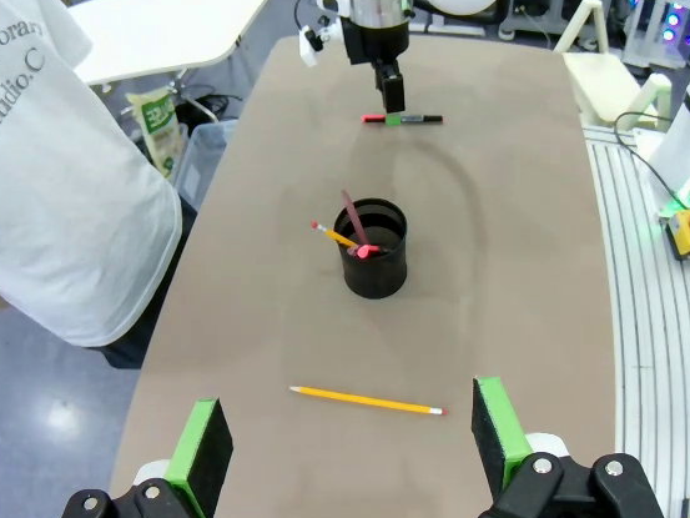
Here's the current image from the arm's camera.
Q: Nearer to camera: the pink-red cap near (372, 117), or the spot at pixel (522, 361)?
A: spot at pixel (522, 361)
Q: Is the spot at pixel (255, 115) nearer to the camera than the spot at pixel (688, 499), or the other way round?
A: spot at pixel (688, 499)
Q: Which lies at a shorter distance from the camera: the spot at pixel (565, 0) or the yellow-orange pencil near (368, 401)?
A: yellow-orange pencil near (368, 401)
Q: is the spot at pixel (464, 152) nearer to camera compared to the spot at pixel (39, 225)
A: Nope.
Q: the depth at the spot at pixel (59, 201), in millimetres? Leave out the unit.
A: 520
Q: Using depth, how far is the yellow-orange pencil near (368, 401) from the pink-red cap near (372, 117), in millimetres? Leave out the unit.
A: 459
